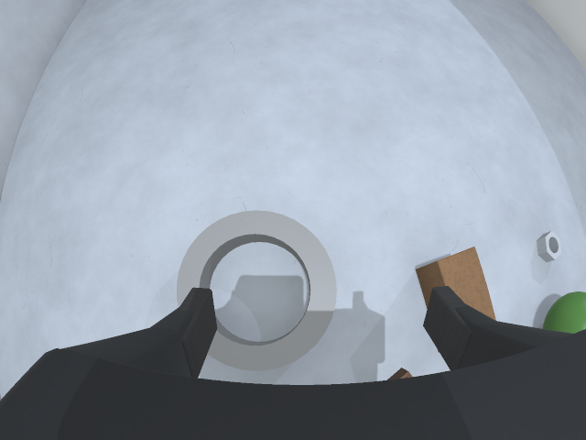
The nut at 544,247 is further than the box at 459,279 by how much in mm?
33 millimetres

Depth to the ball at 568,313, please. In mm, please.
145 millimetres

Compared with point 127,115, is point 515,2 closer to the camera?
no

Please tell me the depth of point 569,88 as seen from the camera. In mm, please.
285 millimetres

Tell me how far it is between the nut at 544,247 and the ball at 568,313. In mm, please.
75 millimetres

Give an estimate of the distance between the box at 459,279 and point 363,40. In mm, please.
287 millimetres

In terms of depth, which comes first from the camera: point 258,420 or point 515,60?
point 258,420

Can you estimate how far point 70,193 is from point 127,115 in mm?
107 millimetres

